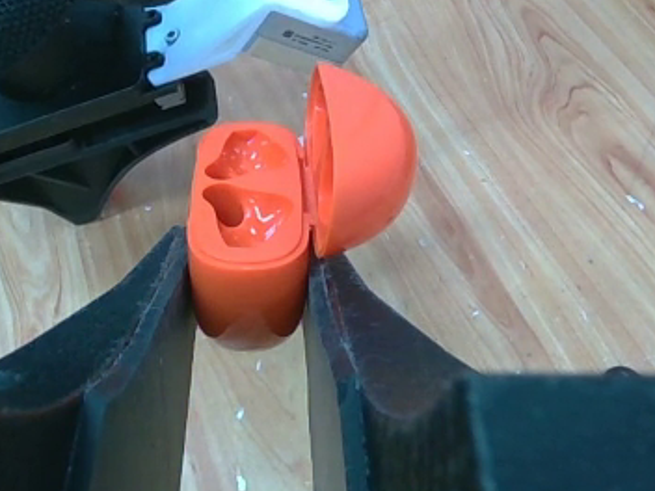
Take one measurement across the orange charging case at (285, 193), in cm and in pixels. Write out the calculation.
Physical size ≈ 4.7 cm
Endpoints: (193, 296), (378, 90)
Size in pixels = √((378 - 193)² + (296 - 90)²) = 277 px
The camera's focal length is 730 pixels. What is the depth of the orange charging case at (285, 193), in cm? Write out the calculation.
Depth = focal length × physical size / size in pixels = 730 × 4.7 / 277 = 12.4 cm
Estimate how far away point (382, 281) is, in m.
0.323
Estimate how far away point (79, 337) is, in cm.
9.0
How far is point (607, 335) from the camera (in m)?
0.303
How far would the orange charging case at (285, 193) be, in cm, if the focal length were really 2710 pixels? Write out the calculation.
Depth = focal length × physical size / size in pixels = 2710 × 4.7 / 277 = 46.0 cm
